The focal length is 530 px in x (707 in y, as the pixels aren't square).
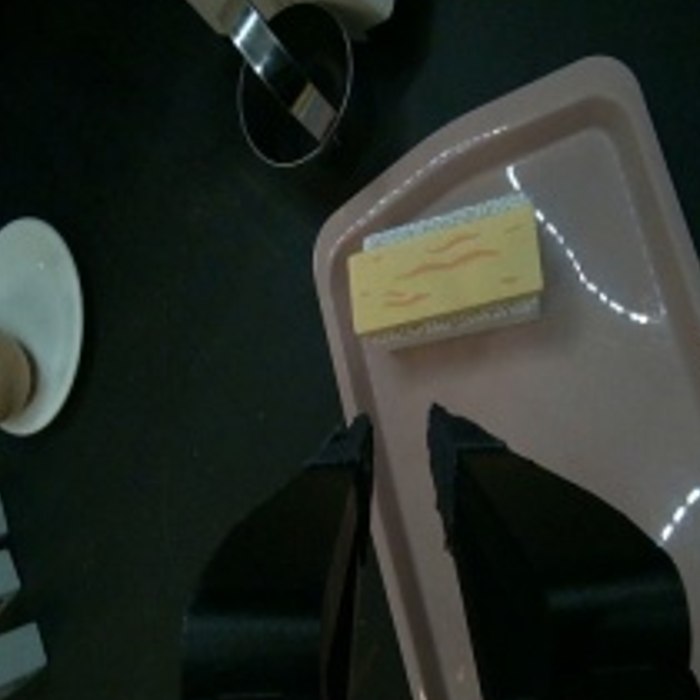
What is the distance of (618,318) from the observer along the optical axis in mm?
202

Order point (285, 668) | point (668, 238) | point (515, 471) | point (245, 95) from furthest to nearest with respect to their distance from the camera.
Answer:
point (245, 95) > point (668, 238) > point (515, 471) > point (285, 668)

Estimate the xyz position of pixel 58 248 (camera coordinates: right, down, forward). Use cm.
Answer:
(-17.5, -4.6, 32.4)

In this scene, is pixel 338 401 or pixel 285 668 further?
pixel 338 401

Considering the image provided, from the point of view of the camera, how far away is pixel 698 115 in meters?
0.196

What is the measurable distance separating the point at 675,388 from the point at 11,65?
41.9 centimetres

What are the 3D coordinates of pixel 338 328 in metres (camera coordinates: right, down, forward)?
(-0.005, -0.007, 0.239)

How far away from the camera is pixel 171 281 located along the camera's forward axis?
11.54 inches

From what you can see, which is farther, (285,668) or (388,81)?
(388,81)

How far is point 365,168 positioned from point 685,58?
13.6 cm

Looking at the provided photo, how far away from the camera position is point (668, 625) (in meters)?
0.068

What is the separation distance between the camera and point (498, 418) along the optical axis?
217mm

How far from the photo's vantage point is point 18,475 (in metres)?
0.330

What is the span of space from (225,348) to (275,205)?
0.061 metres

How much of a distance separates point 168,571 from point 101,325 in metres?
0.115

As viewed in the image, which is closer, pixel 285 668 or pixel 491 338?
pixel 285 668

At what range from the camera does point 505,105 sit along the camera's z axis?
0.219 meters

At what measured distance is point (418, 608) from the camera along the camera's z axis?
0.223m

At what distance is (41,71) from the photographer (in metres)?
0.351

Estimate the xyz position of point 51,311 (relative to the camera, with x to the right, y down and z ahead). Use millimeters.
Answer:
(-181, -17, 325)

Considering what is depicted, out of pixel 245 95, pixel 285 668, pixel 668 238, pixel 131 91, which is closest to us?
pixel 285 668

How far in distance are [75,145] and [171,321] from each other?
118 mm

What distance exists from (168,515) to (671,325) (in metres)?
0.248
